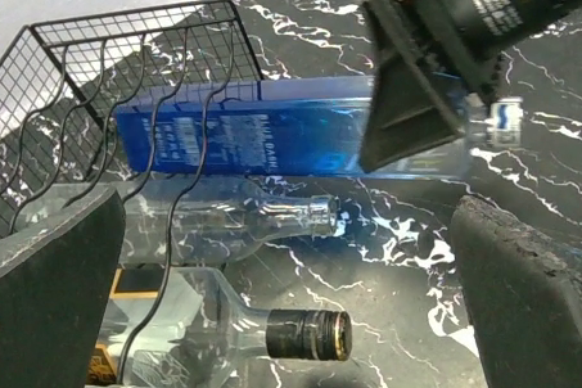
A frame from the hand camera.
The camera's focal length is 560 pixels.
If one sentence says the orange-edged black label located at <136, 283> is not left of centre and another says the orange-edged black label located at <136, 283> is not right of centre, which sentence is correct, the first or the second?
=> the second
If you edit the photo so the wine bottle located at <204, 332> and the dark bottle cap located at <307, 334> trade places, would the dark bottle cap located at <307, 334> then be on the left or right of the wine bottle located at <204, 332>?
=> left
To centre the orange-edged black label located at <136, 283> in a zoomed-in view, which direction should the view window pan, left or right?
=> left
After a 180-degree roll of the camera about its lens axis, is the dark bottle cap located at <307, 334> pictured to the right or left of the wine bottle located at <204, 332>?
=> left
